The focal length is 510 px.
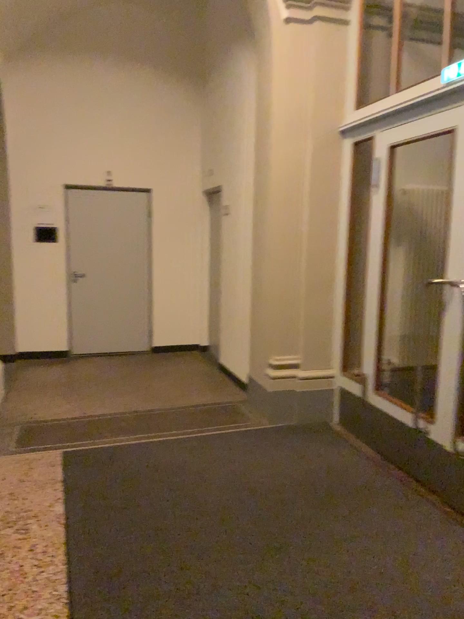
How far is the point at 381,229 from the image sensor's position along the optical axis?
12.7ft

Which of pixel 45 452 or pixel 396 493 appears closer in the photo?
pixel 396 493

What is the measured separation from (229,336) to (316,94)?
2.29m

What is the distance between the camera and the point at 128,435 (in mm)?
3734

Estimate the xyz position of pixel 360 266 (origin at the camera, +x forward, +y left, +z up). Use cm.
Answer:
(409, -102, 29)

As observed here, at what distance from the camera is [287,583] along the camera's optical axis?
2164 mm

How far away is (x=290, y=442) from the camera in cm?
369

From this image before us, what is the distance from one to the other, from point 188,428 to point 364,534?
5.58 ft

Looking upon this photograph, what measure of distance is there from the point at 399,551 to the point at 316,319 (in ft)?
6.53

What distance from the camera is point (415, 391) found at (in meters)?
3.95

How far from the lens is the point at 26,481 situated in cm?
304

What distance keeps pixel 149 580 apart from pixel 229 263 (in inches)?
126

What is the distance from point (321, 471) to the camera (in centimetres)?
323

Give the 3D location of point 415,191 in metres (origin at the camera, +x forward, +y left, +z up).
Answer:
(4.26, -1.53, 0.92)

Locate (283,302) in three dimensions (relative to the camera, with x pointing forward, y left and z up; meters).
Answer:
(4.04, -0.41, 0.00)

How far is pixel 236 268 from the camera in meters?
4.68

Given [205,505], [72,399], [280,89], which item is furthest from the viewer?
[72,399]

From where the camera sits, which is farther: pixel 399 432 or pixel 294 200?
pixel 294 200

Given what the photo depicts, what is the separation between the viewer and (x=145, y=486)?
2996 mm

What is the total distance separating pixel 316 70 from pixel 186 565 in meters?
3.41

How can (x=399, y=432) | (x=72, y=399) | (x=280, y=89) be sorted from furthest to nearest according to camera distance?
(x=72, y=399) > (x=280, y=89) > (x=399, y=432)

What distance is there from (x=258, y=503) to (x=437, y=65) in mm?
3496

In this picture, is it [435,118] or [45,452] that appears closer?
[435,118]
